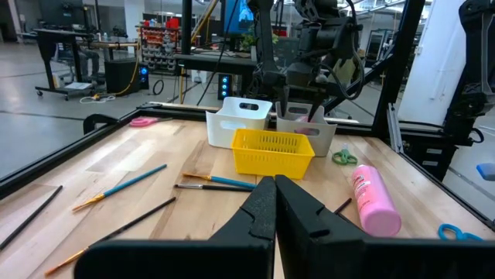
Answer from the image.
in-plane offset from the gripper's centerline to the pink paint bottle at (379, 214) (cm) ... right by 15.7 and down by 14.3
remaining TCP advance to the pink paint bottle at (379, 214) (cm) ... 17.6
